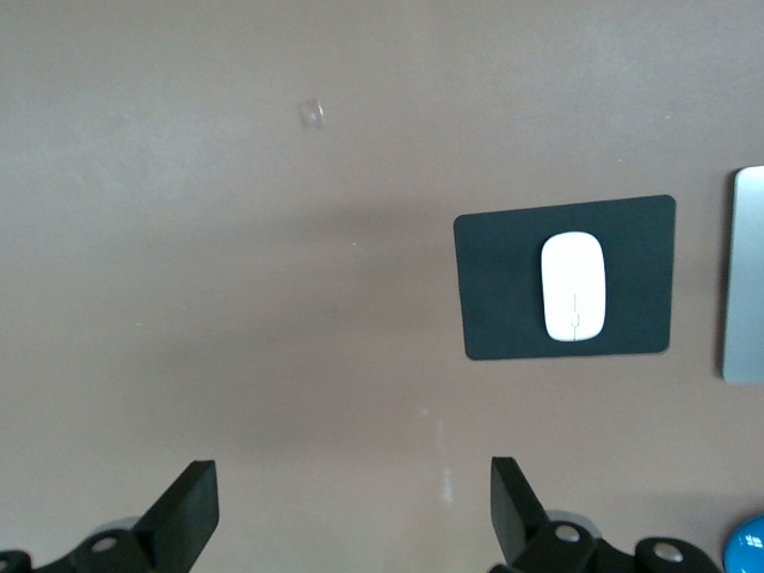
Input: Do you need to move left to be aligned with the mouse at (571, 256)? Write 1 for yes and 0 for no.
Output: 0
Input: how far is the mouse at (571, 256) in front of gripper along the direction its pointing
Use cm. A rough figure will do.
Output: About 30 centimetres.
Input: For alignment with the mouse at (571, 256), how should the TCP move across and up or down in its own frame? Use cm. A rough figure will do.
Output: Right 19 centimetres, up 7 centimetres.
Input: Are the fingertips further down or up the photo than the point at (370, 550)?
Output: Up.
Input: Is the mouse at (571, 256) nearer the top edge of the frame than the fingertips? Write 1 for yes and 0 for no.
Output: 1.
